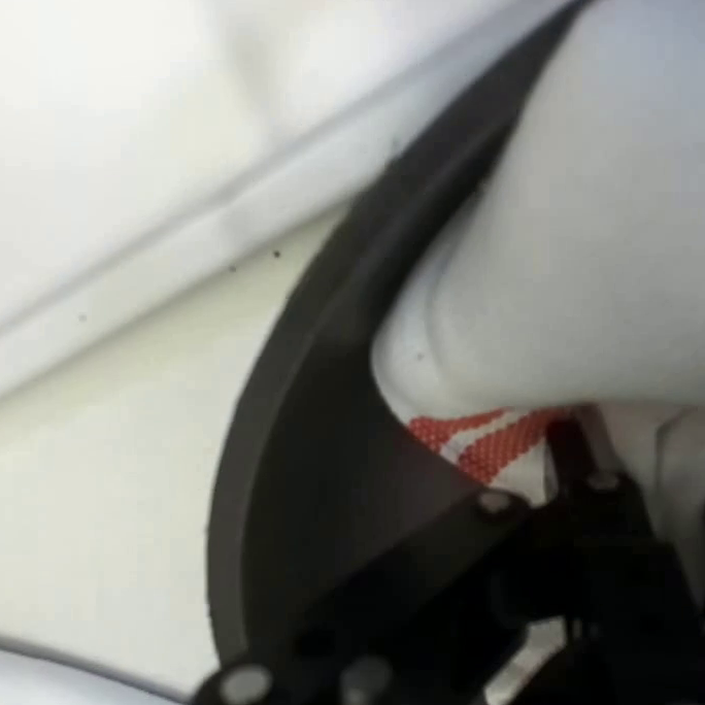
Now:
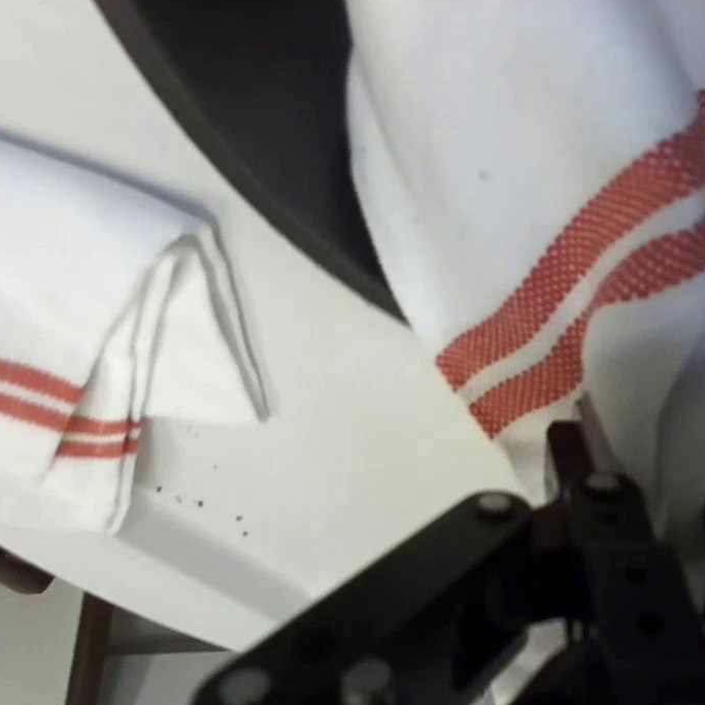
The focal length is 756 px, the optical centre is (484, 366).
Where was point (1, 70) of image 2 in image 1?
[127, 641]
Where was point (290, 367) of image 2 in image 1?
out of view
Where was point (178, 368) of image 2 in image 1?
out of view
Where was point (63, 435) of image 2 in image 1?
out of view
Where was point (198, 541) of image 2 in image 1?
out of view
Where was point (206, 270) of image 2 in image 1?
out of view
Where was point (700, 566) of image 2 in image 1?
on the gripper
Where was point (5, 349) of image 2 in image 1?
out of view
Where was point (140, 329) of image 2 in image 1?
out of view
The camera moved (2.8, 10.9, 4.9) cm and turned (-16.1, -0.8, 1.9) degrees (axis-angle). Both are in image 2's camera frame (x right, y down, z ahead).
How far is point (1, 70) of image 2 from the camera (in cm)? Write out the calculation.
Same point in image 1: (127, 641)
Lens distortion: small
Corrected for the turn = (127, 641) rotated by (16.1, 0.8, -1.9) degrees = (166, 427)
Disparity in y = 427 - 70 = 357 px
Pixels from centre = 427 - 366 = 61 px
Depth = (focal length * move down - pixels from centre * move ahead) / disparity = (756 * 10.9 - 61 * 4.9) / 357 = (8240.4 - 298.9) / 357 = 7941.5 / 357 = 22.2 cm
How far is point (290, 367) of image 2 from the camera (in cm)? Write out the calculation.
Same point in image 1: out of view, so can't triangulate
Depth by eye ~ 31.7 cm
